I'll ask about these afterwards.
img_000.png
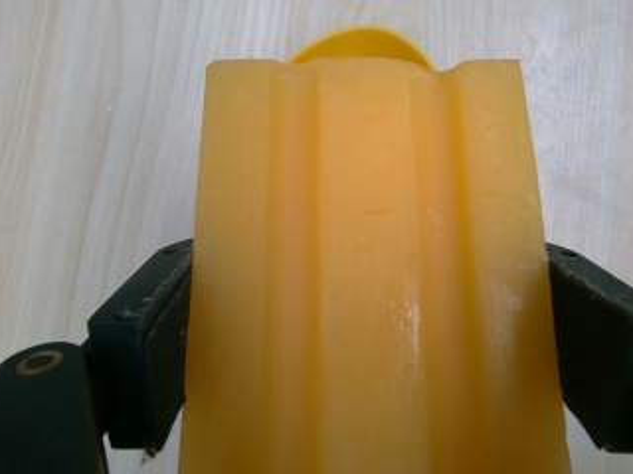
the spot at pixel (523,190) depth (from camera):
81 millimetres
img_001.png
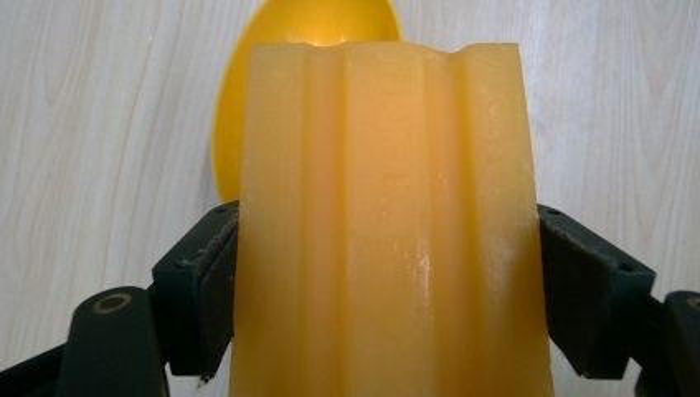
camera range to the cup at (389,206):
78 millimetres
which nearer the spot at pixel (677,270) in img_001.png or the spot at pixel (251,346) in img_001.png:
The spot at pixel (251,346) in img_001.png
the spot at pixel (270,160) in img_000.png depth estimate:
83 millimetres
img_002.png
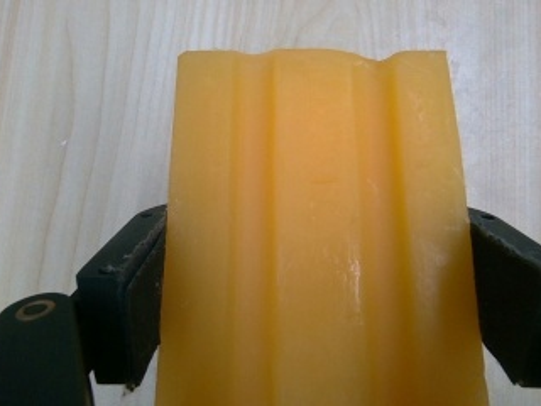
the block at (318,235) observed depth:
76 millimetres
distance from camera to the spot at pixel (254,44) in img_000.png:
202 millimetres
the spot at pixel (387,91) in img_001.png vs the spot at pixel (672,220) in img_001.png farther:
The spot at pixel (672,220) in img_001.png
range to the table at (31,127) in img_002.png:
183 millimetres
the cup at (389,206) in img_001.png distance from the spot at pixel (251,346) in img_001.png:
42 millimetres
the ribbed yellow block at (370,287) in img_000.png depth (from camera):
78 millimetres
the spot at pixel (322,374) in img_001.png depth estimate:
74 millimetres
